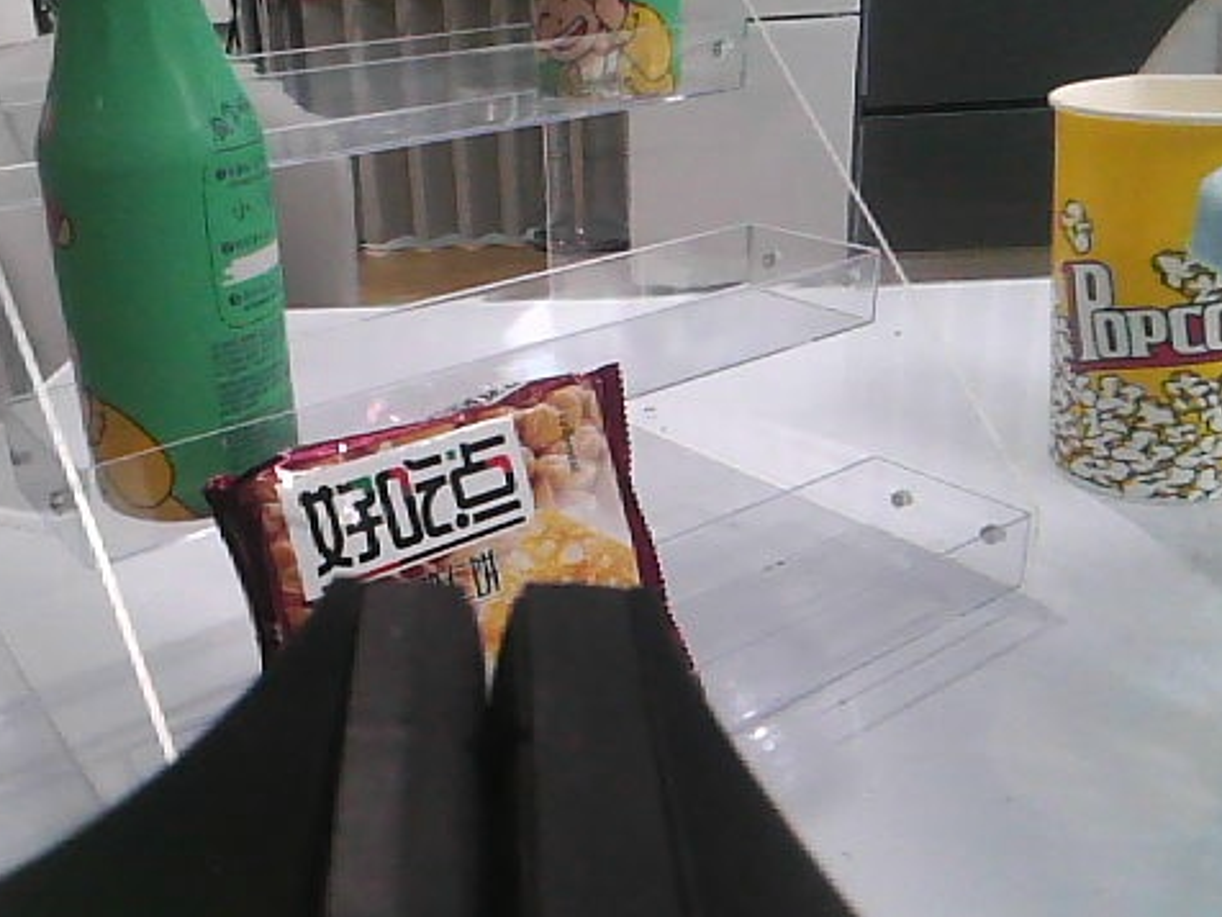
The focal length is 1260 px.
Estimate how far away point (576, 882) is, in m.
0.072
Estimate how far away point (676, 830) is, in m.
0.077
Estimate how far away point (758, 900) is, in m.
0.073
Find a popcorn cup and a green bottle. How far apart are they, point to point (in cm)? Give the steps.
Popcorn cup: at (1174, 278), depth: about 53.8 cm
Green bottle: at (163, 214), depth: about 35.8 cm
Offset across the image: about 38.3 cm
Depth offset = 53.8 - 35.8 = 18.0 cm
Distance = sqrt(offset across the image^2 + depth offset^2) = sqrt(38.3^2 + 18.0^2) = 42.3 cm
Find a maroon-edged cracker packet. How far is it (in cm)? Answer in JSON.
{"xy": [445, 502], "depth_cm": 37.7}
